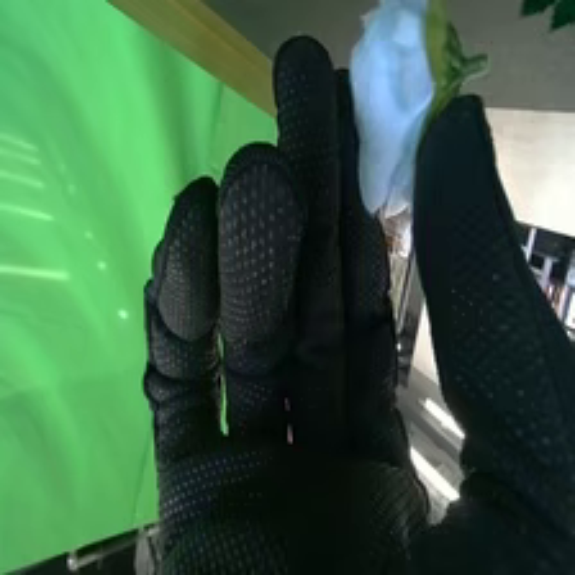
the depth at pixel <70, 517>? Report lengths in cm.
114.0cm.
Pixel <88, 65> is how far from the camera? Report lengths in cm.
89.6cm.
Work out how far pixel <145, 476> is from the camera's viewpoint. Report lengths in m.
1.238m.
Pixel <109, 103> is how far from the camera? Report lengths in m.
0.946m.
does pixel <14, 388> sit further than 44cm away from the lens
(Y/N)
Y.
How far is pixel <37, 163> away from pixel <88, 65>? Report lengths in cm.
22.8cm.
